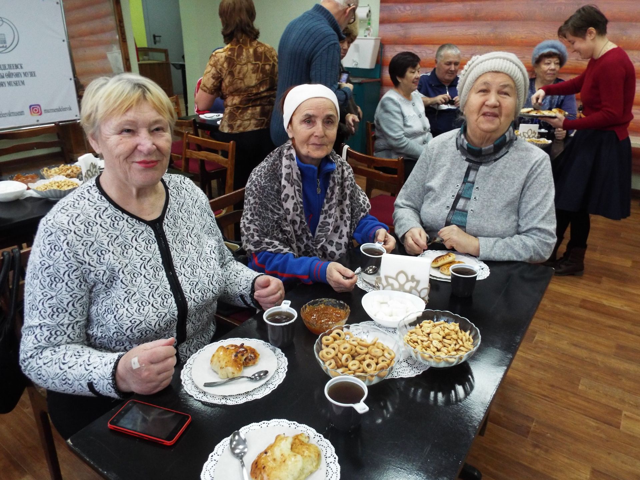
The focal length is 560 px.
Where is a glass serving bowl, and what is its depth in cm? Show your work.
Position in the image: (367, 336)
Edges: (313, 349), (402, 353)
Span in pixels = sqrt((402 - 313)^2 + (353 - 349)^2) = 89 px
True span ≈ 20.4 cm
Depth = focal length * true span / span in pixels = 560 * 20.4 / 89 = 128.4 cm
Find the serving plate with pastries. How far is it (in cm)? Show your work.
Position in the image: (232, 365)
Edges: (191, 374), (275, 357)
Span in pixels = sqrt((275 - 191)^2 + (374 - 357)^2) = 86 px
True span ≈ 18.7 cm
Depth = focal length * true span / span in pixels = 560 * 18.7 / 86 = 121.8 cm
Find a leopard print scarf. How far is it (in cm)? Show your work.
Position in the image: (288, 213)
Edges: (244, 204), (365, 216)
Span in pixels = sqrt((365 - 244)^2 + (216 - 204)^2) = 122 px
True span ≈ 38.2 cm
Depth = focal length * true span / span in pixels = 560 * 38.2 / 122 = 175.3 cm
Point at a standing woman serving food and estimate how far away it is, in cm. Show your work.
Position in the image: (592, 137)
Edges: (581, 274), (600, 13)
Span in pixels = sqrt((600 - 581)^2 + (274 - 13)^2) = 262 px
True span ≈ 144.7 cm
Depth = focal length * true span / span in pixels = 560 * 144.7 / 262 = 309.3 cm
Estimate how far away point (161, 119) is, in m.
1.417
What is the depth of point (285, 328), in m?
1.279
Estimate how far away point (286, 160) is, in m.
1.742
